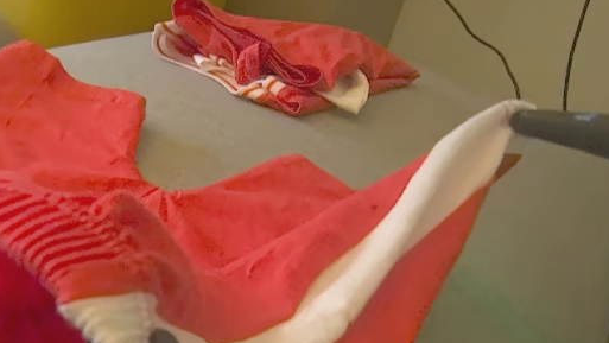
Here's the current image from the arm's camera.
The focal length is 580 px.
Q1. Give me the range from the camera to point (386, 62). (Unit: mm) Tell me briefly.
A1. Somewhere near 617 mm.

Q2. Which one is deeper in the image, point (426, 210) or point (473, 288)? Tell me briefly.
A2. The farther one is point (473, 288).

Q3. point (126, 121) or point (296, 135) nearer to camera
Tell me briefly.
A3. Point (126, 121) is in front.

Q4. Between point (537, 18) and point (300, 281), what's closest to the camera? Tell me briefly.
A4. Point (300, 281) is the nearer one.

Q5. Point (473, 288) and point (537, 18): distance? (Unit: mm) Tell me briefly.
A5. I'd say 750 mm.

